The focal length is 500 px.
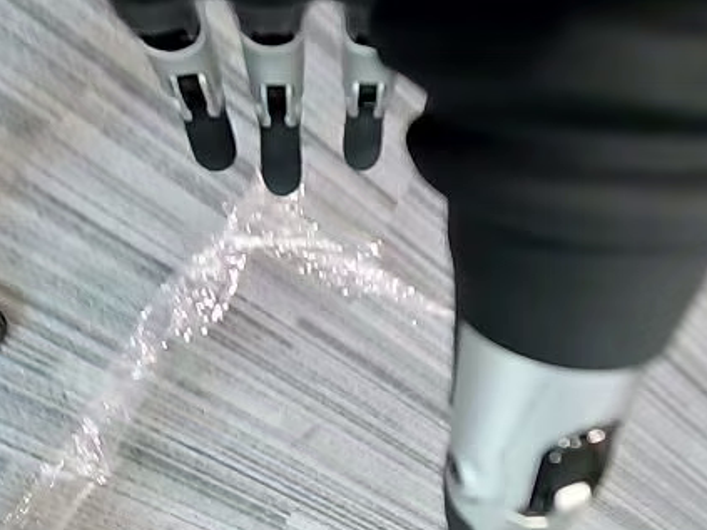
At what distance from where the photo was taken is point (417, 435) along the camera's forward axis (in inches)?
27.58

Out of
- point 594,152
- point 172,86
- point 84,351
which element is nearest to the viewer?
point 594,152

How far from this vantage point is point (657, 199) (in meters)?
0.059

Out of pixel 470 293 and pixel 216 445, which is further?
pixel 216 445

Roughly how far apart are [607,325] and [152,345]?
0.553m

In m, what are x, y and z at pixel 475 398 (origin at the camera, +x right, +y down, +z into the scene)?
(0.019, 0.021, 0.079)

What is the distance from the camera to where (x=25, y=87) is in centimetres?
50.7

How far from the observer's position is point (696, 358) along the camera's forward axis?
992 millimetres

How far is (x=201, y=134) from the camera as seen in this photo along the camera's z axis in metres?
0.161

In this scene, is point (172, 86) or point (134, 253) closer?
point (172, 86)

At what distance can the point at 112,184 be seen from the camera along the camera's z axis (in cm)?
53.5

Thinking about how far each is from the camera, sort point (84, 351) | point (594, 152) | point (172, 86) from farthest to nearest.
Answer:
point (84, 351)
point (172, 86)
point (594, 152)

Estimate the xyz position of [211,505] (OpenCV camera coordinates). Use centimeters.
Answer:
(-16.8, 28.3, 58.9)

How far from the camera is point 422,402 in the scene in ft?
2.304

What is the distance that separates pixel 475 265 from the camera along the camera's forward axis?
72 millimetres

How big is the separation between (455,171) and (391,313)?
0.614m

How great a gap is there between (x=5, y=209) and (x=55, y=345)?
0.480 feet

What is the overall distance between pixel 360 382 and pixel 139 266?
308 mm

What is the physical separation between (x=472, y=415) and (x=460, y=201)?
3.4 centimetres

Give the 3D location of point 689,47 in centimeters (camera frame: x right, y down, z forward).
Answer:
(3.3, -2.1, 5.1)

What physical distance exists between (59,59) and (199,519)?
0.530 metres

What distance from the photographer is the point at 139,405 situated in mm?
549

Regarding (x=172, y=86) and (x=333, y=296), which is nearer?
(x=172, y=86)
